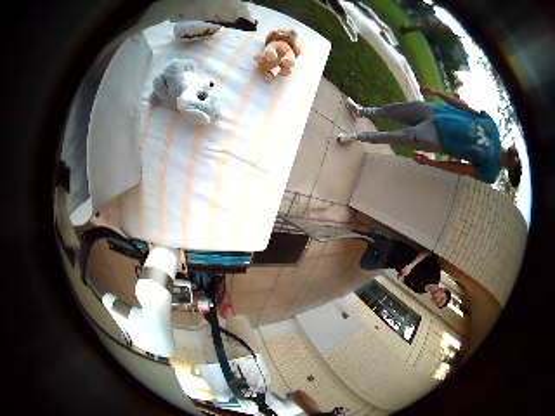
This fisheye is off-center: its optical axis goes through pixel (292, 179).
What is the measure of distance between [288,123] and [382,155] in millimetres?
1602

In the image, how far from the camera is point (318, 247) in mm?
1703

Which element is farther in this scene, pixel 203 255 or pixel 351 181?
pixel 351 181

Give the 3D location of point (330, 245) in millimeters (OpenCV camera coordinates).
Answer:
(630, 801, 1812)

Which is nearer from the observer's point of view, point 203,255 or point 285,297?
point 203,255

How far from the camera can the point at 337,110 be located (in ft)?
3.91

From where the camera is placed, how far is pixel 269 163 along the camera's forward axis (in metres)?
0.30

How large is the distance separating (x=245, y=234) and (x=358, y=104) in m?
1.67

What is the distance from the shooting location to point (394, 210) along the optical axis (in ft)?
3.77

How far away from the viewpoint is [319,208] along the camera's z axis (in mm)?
1471

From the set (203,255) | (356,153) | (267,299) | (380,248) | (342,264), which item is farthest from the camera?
(342,264)

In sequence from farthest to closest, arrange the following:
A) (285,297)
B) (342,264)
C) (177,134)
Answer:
(342,264), (285,297), (177,134)

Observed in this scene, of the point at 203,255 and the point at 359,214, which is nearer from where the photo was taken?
the point at 203,255

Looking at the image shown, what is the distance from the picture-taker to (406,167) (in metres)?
1.08

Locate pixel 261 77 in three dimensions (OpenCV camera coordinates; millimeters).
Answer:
(-62, -261, 229)

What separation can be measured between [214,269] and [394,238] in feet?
6.20

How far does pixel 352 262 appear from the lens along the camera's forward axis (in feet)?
8.05

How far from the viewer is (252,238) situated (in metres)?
0.34

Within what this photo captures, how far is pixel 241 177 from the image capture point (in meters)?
0.28

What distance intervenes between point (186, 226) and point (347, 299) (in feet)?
16.00

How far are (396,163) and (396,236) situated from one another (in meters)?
0.91

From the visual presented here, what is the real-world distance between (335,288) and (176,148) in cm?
366.6

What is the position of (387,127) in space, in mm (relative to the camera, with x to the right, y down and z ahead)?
(1611, -1045, 1634)
